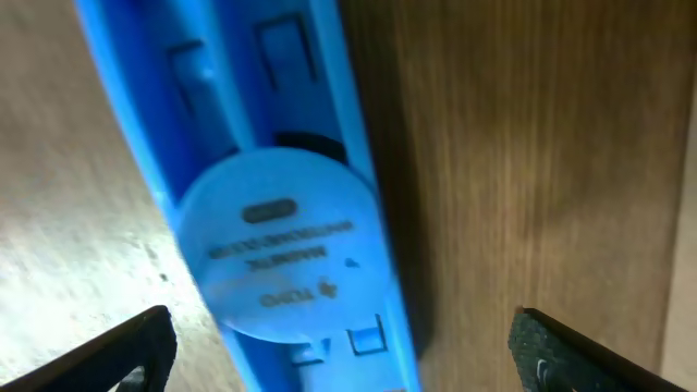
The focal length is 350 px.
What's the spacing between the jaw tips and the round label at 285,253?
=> 3 cm
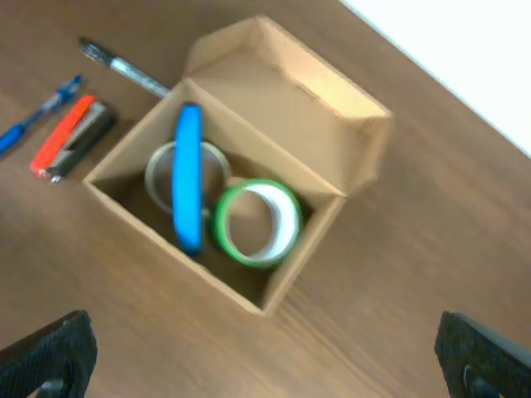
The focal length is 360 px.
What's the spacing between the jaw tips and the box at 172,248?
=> 22 cm
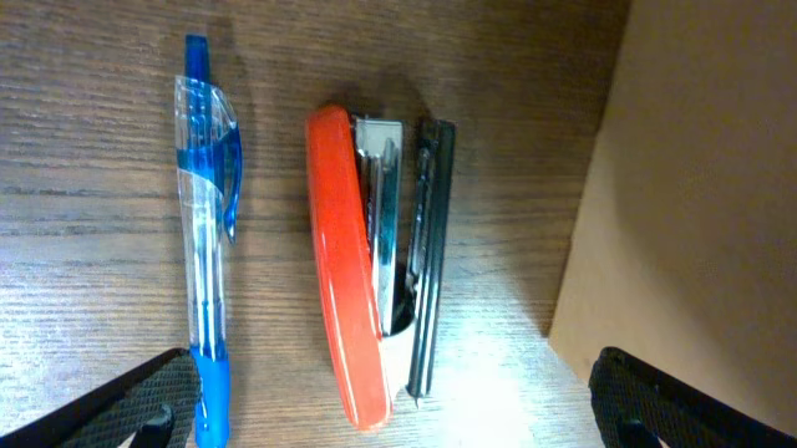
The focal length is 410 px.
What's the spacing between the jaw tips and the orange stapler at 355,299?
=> 3 cm
